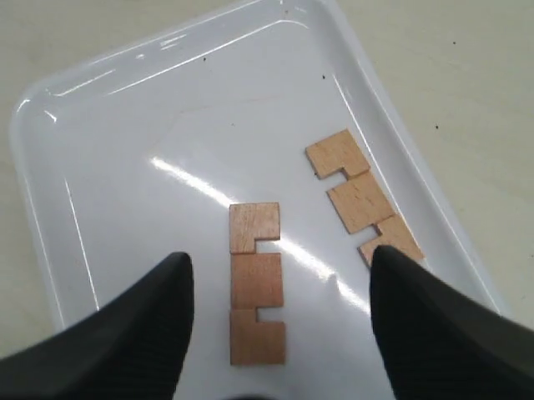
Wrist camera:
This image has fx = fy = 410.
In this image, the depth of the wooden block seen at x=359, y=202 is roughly 21.0 cm.
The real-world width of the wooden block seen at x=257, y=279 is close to 2.5 cm.
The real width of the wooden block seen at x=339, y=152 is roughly 2.6 cm.
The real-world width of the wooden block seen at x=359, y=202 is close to 2.5 cm.
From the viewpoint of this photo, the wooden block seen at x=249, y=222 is 20.8 cm away.
